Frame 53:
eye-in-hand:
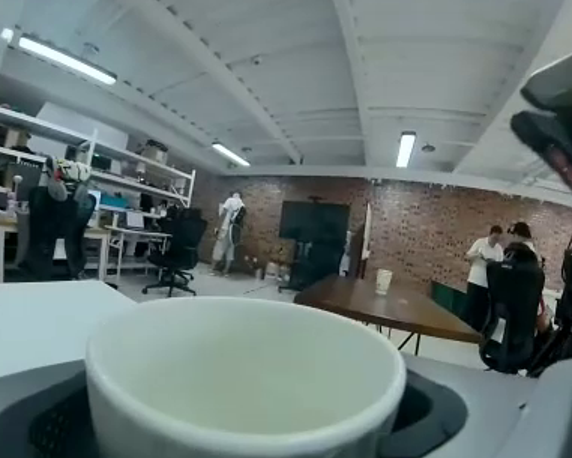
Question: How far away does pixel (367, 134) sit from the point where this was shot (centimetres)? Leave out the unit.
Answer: 342

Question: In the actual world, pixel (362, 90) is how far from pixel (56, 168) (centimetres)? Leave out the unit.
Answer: 302

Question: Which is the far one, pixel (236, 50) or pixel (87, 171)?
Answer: pixel (236, 50)

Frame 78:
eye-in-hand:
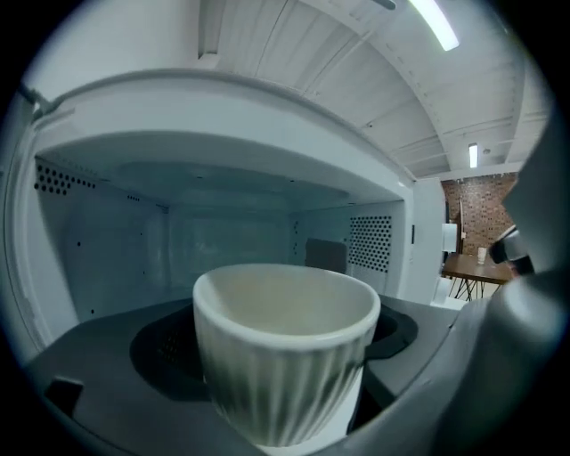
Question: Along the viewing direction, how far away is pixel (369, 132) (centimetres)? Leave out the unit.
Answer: 214

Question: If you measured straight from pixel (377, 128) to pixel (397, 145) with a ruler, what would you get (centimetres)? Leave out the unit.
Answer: 86

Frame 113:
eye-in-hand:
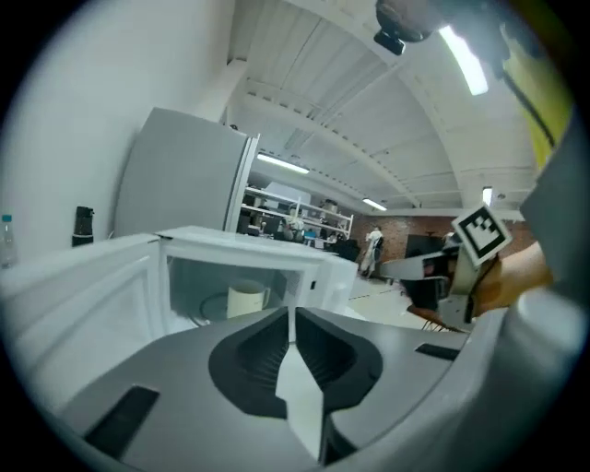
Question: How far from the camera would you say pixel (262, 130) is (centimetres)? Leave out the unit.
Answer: 241

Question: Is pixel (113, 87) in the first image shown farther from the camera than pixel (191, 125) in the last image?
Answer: yes

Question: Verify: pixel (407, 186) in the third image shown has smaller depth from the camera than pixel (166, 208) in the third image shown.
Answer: no

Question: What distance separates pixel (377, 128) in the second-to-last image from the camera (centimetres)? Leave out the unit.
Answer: 198

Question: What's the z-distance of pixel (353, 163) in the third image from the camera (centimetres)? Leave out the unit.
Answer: 296

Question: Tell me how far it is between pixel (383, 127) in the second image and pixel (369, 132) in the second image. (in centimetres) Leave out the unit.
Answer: 30

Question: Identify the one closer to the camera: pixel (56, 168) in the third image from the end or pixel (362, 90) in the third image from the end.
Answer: pixel (56, 168) in the third image from the end

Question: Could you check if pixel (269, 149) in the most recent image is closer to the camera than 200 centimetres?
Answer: no

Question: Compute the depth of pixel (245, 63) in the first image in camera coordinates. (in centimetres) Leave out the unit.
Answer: 238

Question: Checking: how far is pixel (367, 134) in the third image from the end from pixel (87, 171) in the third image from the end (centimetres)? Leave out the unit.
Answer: 361

